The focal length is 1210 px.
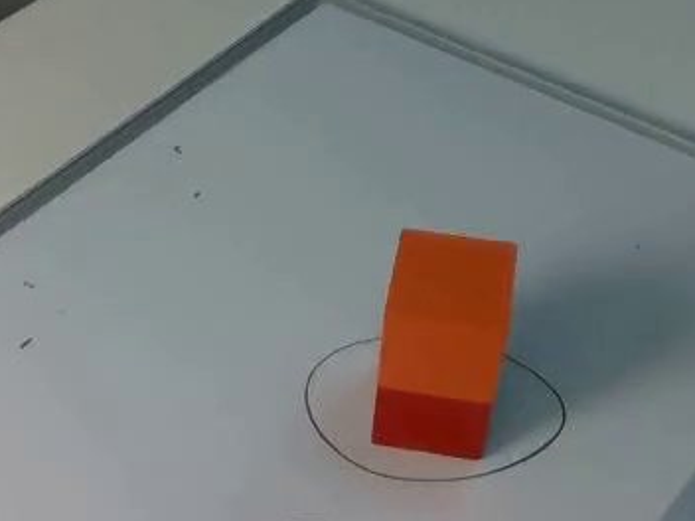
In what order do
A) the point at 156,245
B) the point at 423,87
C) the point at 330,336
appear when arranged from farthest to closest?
the point at 423,87
the point at 156,245
the point at 330,336

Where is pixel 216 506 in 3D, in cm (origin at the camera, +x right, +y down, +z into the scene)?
(-5.8, 10.9, 53.6)

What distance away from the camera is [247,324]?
2.009 ft

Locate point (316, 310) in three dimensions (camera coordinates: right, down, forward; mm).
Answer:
(-16, 26, 619)

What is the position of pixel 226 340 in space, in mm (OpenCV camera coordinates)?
(-61, 40, 605)

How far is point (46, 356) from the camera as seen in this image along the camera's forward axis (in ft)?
1.962

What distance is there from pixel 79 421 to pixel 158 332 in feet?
0.213

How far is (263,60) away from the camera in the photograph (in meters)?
0.778

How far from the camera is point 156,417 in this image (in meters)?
0.570

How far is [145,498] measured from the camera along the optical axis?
1.766 ft

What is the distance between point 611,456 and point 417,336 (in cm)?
12.7

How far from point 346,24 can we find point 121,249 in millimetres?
248

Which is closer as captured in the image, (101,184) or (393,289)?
(393,289)

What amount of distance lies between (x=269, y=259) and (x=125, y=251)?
79 millimetres

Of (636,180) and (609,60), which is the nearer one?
(636,180)

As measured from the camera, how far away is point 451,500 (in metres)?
0.541

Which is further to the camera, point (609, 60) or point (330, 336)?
point (609, 60)

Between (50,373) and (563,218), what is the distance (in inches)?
11.30

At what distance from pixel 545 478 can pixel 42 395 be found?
24.0cm

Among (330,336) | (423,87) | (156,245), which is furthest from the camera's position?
(423,87)

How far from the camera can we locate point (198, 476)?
1.794ft

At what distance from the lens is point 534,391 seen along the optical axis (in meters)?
0.585

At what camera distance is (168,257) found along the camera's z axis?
64.8cm
